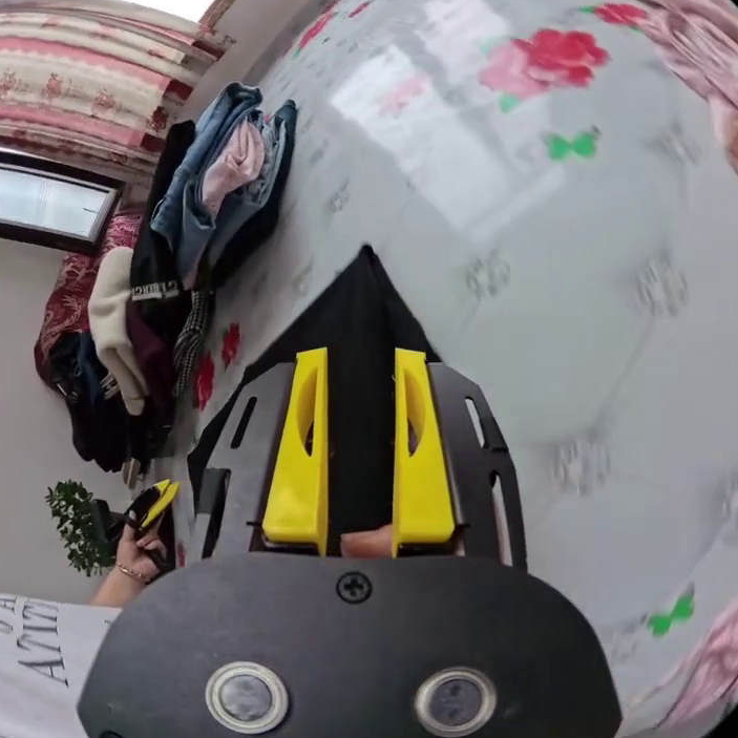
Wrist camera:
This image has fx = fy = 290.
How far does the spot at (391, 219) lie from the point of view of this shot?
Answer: ~27.7 cm
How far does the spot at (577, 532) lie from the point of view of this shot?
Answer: ~14.0 cm
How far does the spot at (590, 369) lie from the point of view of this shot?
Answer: ~15.3 cm
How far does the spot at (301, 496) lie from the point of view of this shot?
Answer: ~6.7 cm
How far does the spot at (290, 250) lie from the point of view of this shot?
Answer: ~40.3 cm
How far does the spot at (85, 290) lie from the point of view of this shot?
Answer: ~105.9 cm
